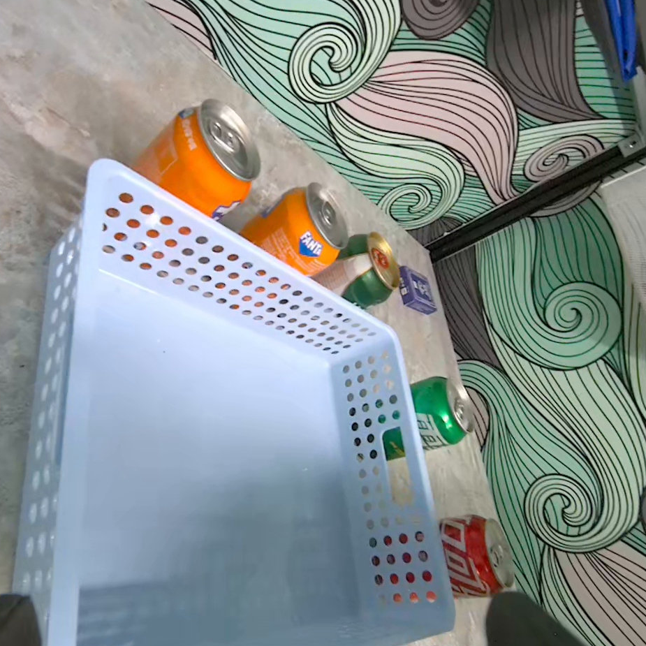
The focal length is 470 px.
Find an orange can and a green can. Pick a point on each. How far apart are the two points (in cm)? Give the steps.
Orange can: pixel (201, 157), depth ≈ 28.7 cm
Green can: pixel (438, 396), depth ≈ 44.8 cm
Offset across the image ≈ 25.6 cm
Depth offset = 44.8 - 28.7 = 16.1 cm
Distance = sqrt(offset across the image^2 + depth offset^2) = sqrt(25.6^2 + 16.1^2) = 30.2 cm
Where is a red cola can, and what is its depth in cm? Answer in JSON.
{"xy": [480, 567], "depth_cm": 39.5}
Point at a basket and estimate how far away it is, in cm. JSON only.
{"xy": [215, 529], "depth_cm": 33.2}
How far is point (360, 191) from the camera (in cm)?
83.4
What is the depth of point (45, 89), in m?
0.350
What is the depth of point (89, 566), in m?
0.260
